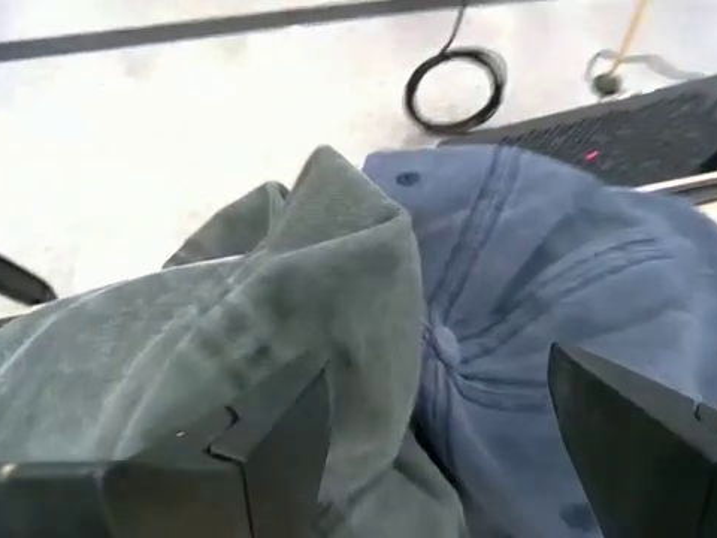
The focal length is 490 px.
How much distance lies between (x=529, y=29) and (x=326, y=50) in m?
0.685

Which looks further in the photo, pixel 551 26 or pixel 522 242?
pixel 551 26

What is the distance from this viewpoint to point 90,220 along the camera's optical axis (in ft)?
4.426

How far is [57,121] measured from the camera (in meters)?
1.443

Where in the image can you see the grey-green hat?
[199,359]

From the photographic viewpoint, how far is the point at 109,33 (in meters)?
1.541

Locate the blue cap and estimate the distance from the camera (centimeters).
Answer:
(556, 284), 17.6 centimeters

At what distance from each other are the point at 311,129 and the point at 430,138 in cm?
35.5

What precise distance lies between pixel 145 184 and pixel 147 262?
0.231m

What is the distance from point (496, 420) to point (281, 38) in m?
1.634

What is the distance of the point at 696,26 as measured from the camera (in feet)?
5.331

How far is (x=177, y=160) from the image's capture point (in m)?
1.409

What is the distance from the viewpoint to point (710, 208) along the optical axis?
1.508ft

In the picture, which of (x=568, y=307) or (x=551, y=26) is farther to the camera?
(x=551, y=26)

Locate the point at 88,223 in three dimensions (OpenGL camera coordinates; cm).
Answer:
(-71.9, 12.2, -134.6)

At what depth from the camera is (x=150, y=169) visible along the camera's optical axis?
1.399m

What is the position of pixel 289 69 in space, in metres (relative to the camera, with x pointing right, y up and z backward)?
(-0.212, 0.617, -1.520)

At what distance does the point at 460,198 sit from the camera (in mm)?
179

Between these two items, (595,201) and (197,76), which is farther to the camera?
(197,76)
